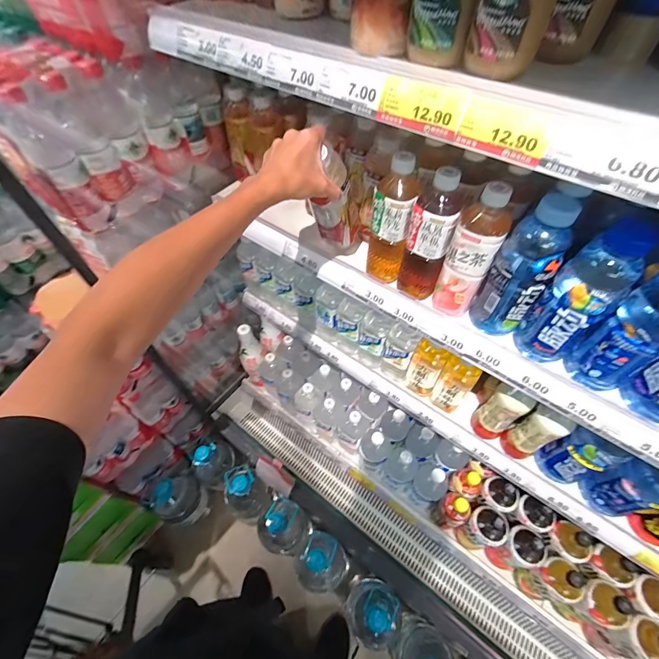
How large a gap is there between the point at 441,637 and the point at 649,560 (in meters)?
0.722

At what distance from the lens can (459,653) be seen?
1011 millimetres

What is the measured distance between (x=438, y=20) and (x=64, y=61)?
592 mm

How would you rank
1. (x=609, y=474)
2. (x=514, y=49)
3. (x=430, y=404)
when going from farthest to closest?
(x=430, y=404)
(x=609, y=474)
(x=514, y=49)

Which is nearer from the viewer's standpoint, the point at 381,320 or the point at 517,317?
the point at 517,317

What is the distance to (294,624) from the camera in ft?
3.789

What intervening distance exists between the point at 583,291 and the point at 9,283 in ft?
3.920

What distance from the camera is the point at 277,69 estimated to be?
1.320ft

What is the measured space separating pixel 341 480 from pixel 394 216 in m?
0.923

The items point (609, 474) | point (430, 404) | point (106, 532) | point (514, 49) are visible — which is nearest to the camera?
point (514, 49)

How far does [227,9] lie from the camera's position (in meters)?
0.527

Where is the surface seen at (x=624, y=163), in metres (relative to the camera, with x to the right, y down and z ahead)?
(0.233, -0.131, 0.263)

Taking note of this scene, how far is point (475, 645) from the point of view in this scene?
100.4 cm

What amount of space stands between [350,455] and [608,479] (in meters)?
0.661

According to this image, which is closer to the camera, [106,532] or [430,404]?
[430,404]

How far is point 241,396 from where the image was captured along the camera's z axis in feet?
4.310

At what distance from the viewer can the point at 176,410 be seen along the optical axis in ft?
3.616

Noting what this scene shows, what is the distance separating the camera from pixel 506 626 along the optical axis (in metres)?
0.979

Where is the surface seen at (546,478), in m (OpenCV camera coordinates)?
(0.437, 0.300, 0.671)

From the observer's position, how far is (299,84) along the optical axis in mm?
394

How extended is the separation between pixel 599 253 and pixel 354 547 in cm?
136.2

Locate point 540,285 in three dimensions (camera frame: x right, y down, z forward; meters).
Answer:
(0.263, -0.055, 0.417)

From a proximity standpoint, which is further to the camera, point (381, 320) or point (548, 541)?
point (548, 541)
